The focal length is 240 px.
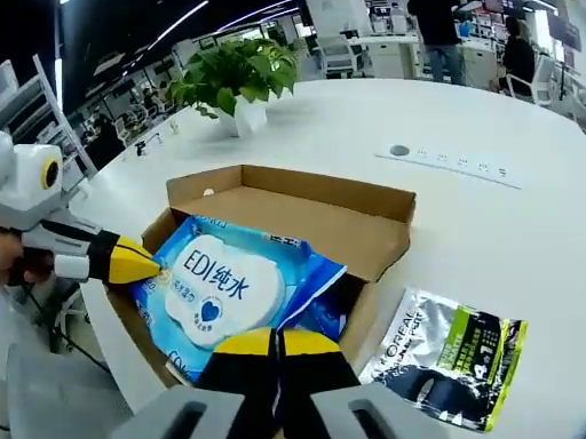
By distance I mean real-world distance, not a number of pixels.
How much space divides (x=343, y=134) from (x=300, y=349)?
1.681ft

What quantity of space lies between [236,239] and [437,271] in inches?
8.73

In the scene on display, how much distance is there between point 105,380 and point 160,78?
6.907 metres

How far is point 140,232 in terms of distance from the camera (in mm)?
464

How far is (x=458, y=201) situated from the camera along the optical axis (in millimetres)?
295

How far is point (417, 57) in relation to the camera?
222.3 cm

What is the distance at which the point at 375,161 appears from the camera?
41.4 cm

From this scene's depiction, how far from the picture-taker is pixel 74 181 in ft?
4.911

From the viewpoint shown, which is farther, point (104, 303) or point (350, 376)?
point (104, 303)

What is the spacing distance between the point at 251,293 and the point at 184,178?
10.40 inches

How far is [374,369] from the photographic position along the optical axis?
18.4 centimetres

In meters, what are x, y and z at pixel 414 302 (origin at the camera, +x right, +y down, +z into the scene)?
(0.130, 0.086, 0.221)

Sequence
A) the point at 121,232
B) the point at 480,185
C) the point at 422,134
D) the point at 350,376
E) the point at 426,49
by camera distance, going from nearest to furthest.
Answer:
the point at 350,376 < the point at 480,185 < the point at 422,134 < the point at 121,232 < the point at 426,49

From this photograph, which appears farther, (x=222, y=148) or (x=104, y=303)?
(x=222, y=148)

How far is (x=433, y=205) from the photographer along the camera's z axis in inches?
12.03

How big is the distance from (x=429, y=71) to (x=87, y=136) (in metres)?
6.949

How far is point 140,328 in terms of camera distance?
8.37 inches

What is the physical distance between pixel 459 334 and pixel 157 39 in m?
7.172

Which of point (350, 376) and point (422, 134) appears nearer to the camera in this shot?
point (350, 376)

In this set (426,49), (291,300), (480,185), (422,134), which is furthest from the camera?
(426,49)

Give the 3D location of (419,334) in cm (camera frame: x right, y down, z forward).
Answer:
(12.7, 11.2, 19.5)

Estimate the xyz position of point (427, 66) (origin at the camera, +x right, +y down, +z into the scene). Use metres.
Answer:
(1.555, -1.715, 2.007)

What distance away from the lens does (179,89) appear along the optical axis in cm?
54.6
